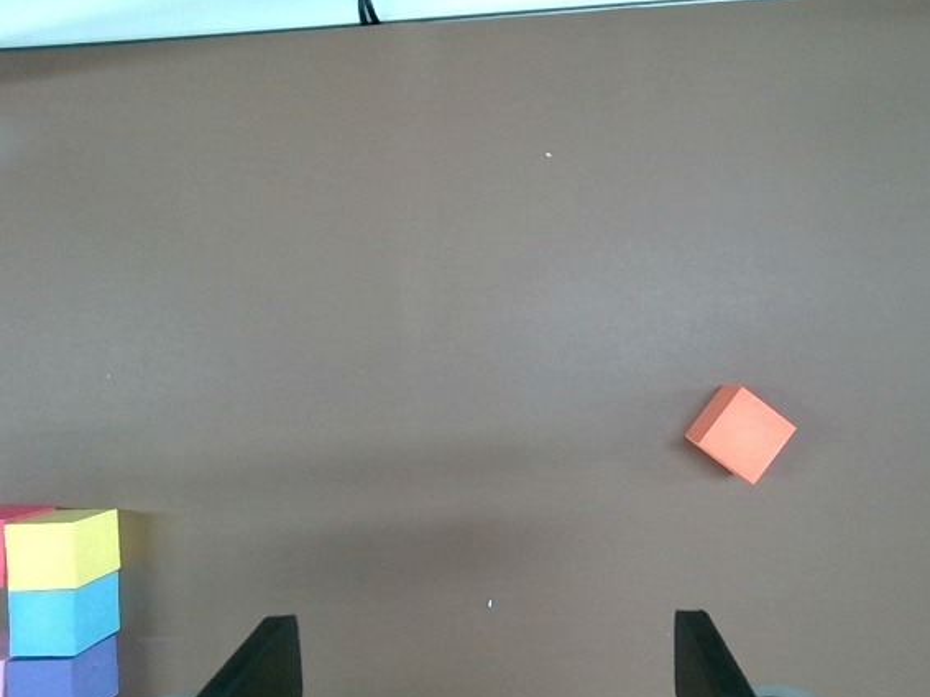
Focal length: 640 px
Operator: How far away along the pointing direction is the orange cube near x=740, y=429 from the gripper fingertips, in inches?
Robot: Approximately 14.7 in
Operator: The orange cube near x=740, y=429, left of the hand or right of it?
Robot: Right
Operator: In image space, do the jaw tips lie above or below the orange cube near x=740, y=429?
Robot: Below
